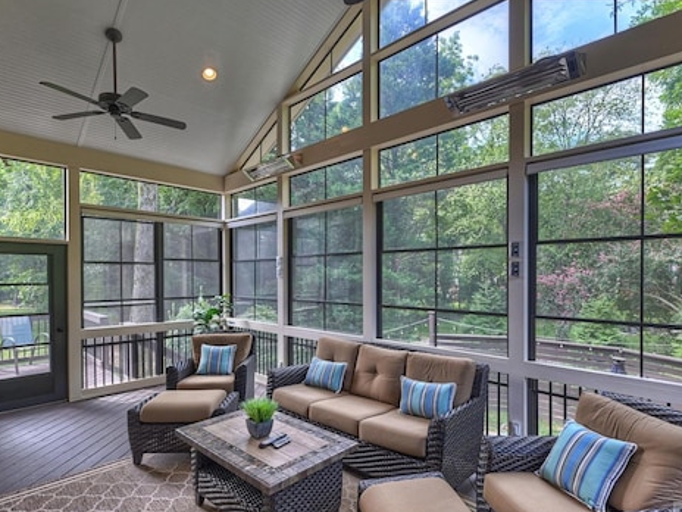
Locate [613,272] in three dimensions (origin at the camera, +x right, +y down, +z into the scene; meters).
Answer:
(1.99, 0.13, 2.86)

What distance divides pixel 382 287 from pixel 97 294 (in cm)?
384

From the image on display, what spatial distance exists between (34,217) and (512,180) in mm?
5446

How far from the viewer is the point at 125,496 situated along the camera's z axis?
9.33 ft

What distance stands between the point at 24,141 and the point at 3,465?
3590 mm

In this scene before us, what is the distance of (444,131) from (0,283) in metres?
5.27

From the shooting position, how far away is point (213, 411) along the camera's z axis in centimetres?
344

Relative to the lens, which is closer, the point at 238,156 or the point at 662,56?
the point at 662,56

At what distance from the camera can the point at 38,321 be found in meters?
5.00

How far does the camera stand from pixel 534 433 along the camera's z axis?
127 inches

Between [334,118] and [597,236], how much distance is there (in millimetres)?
3305

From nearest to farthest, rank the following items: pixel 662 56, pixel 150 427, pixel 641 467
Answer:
pixel 641 467, pixel 662 56, pixel 150 427

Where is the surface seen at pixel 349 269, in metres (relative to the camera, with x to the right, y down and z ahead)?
(0.11, 0.18, 4.82)

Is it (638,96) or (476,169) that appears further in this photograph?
(476,169)

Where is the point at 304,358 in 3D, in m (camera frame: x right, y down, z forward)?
(-0.48, 1.39, 5.37)

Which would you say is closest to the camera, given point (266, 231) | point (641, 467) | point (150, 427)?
point (641, 467)

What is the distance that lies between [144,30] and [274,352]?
415 cm

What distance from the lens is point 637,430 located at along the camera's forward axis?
76.4 inches

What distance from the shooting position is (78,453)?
3573mm

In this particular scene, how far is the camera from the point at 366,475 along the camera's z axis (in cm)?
303

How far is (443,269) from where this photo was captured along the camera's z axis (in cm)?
387

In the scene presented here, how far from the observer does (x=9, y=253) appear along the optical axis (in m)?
4.87
